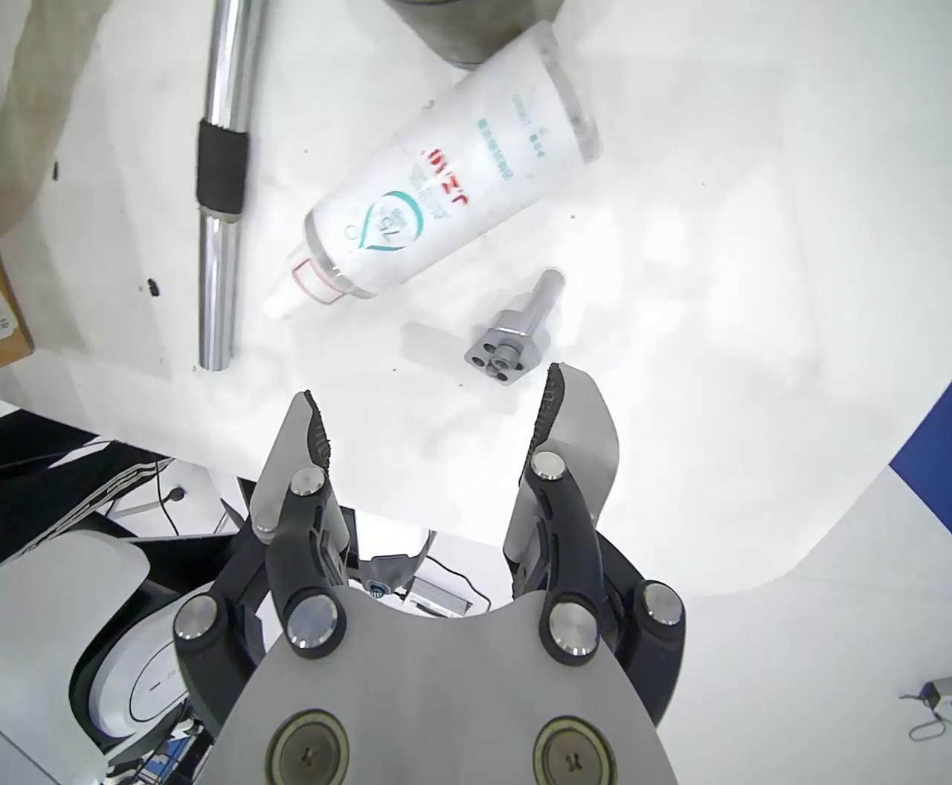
How wide does the hand have to open to take the white tube at column 446, row 178?
A gripper closing on the white tube at column 446, row 178 needs an opening of about 3.7 cm.
Which has more distance from the camera: the small metal fitting at column 513, row 331 or the white tube at column 446, row 178?
Of the white tube at column 446, row 178 and the small metal fitting at column 513, row 331, the one farther from the camera is the small metal fitting.
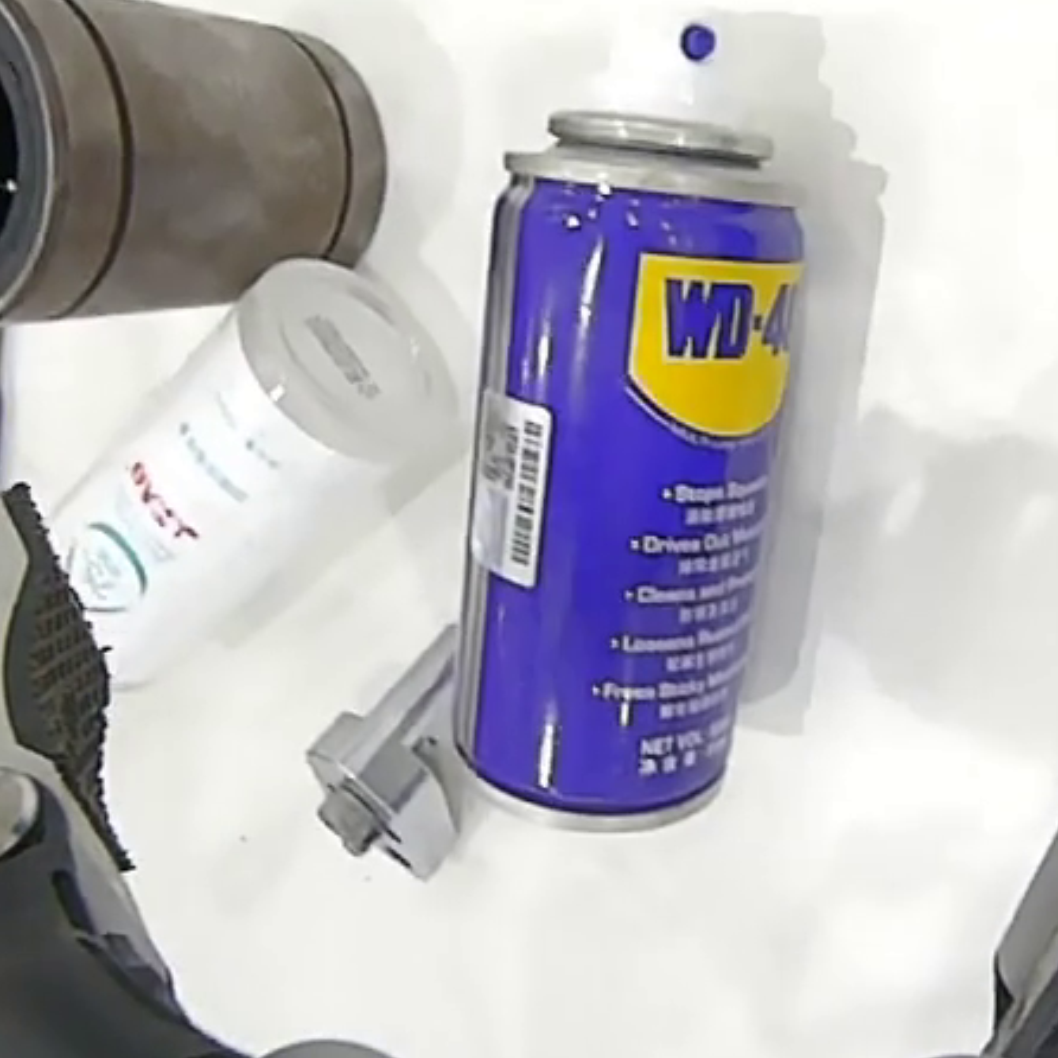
How wide does the hand have to open to take the spray can at column 632, row 454?
A gripper closing on the spray can at column 632, row 454 needs an opening of about 4.2 cm.
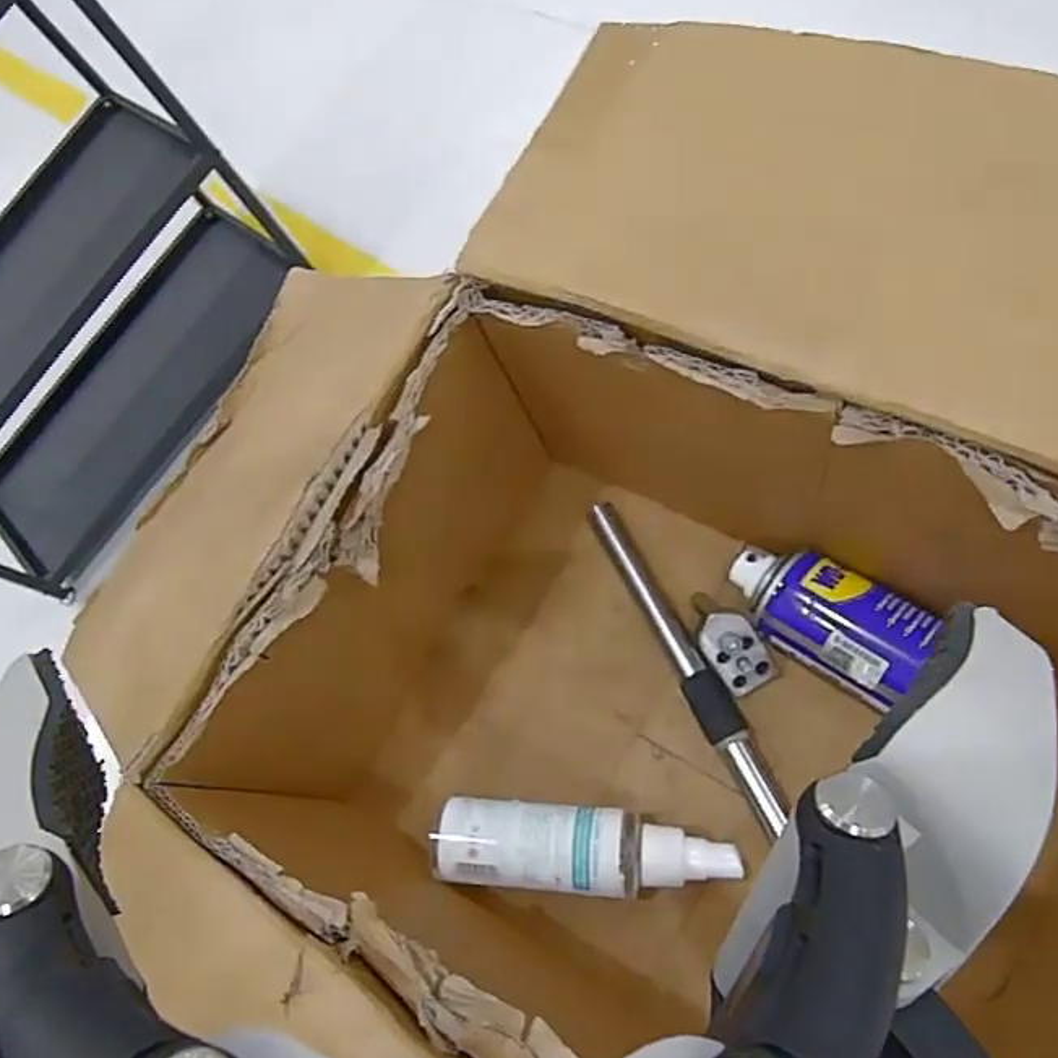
How wide does the hand have to open to take the white spray bottle at column 565, row 849?
A gripper closing on the white spray bottle at column 565, row 849 needs an opening of about 3.9 cm.
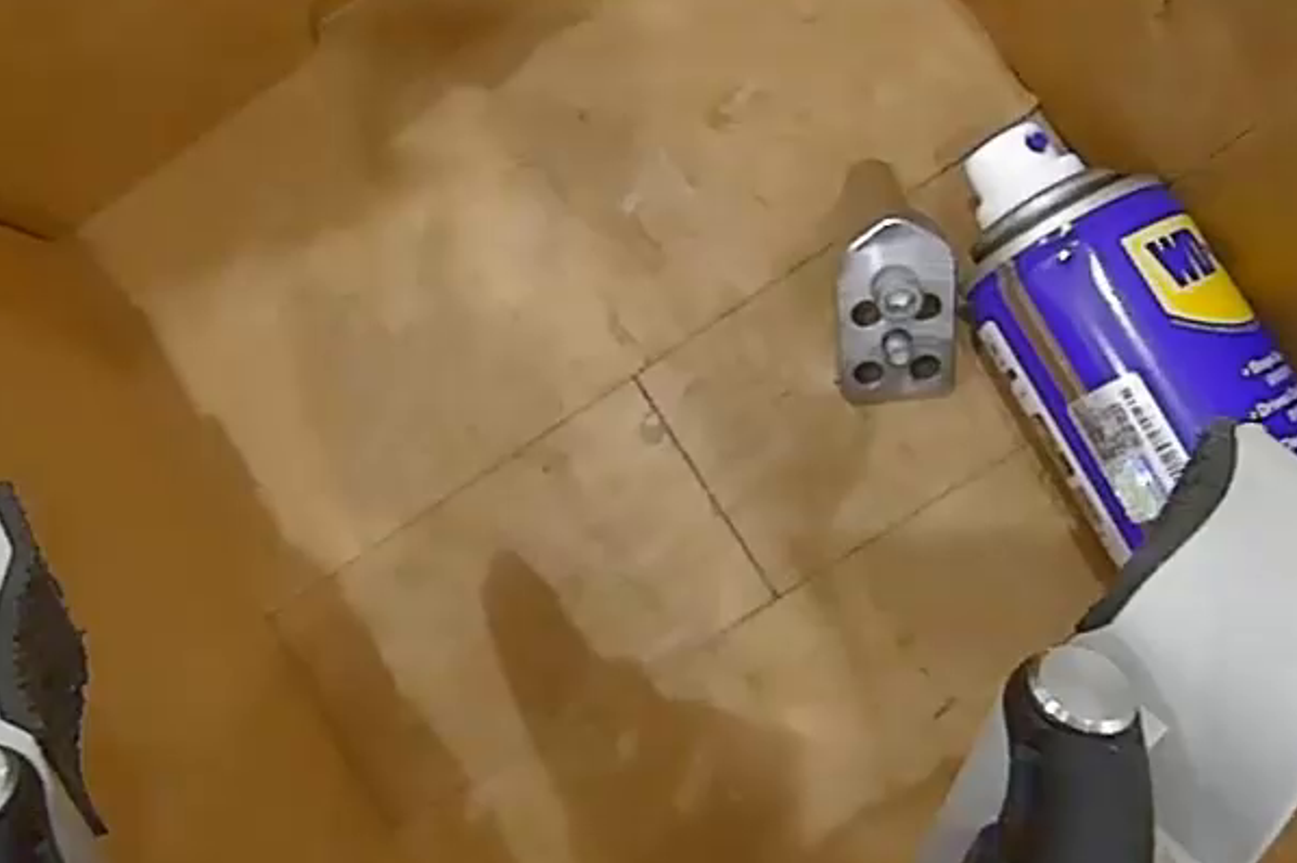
How wide does the hand have to open to take the small metal bracket at column 899, row 337?
A gripper closing on the small metal bracket at column 899, row 337 needs an opening of about 2.5 cm.
